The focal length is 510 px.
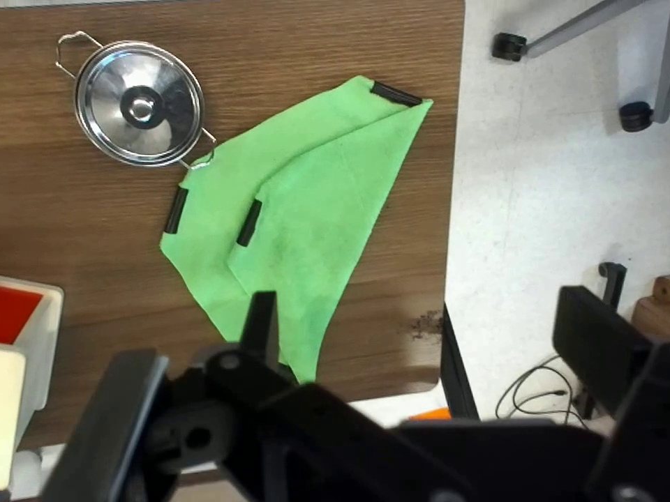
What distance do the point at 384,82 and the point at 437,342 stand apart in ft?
0.950

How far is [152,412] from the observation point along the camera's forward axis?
98 mm

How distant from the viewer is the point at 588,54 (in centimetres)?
109.2

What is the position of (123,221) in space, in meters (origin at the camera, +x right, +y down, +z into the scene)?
(-0.200, -0.028, 0.486)

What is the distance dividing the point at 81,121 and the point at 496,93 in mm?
907

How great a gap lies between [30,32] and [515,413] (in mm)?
1473

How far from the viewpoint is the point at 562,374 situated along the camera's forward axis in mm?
1453

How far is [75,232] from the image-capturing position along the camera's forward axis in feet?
1.585

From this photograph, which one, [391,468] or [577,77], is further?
[577,77]

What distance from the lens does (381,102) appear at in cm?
46.8

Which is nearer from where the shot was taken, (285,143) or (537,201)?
(285,143)

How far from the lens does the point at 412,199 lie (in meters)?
0.516

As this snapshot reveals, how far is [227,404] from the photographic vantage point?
0.105m

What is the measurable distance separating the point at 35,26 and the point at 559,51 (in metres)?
1.009

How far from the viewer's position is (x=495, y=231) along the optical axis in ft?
4.055

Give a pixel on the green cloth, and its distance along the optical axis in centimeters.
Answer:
(318, 223), 50.5 centimeters

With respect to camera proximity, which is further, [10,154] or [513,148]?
[513,148]

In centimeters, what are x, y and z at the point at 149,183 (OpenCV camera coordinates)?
(-17.2, -6.3, 47.5)

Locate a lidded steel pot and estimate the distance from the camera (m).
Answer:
(140, 104), 0.419 m
